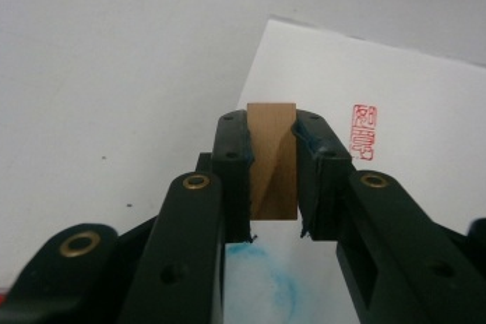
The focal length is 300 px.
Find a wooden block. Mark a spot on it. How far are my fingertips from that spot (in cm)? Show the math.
Where the fingertips would meet: at (266, 143), depth ≈ 10.8 cm
Wooden block: at (270, 118), depth ≈ 10.4 cm
Ahead = object depth − fingertip depth = 10.4 − 10.8 = -0.4 cm
Right of the fingertips ≈ 0.1 cm
Down from the fingertips ≈ -0.9 cm
Straight-line distance = √(ahead² + right² + down²) = √((-0.4)² + 0.1² + (-0.9)²) = 1.0 cm
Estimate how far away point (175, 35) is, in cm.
19.7
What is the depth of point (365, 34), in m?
0.186
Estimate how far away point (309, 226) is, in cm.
9.1
